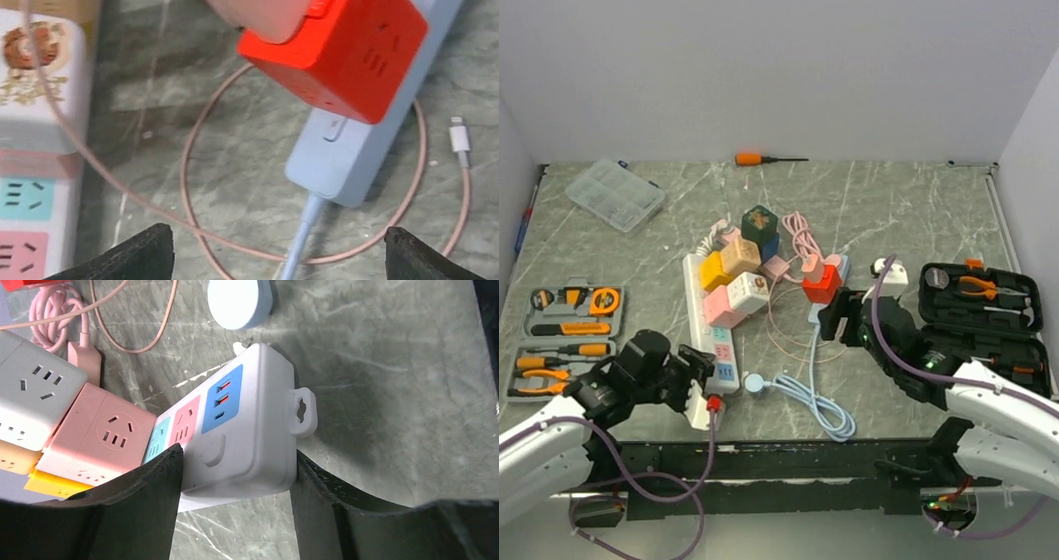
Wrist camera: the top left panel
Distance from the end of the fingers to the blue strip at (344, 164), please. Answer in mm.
97 millimeters in a straight line.

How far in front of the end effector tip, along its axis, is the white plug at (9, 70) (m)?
The white plug at (9, 70) is 0.089 meters ahead.

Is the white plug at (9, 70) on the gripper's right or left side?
For the white plug at (9, 70), it's left.

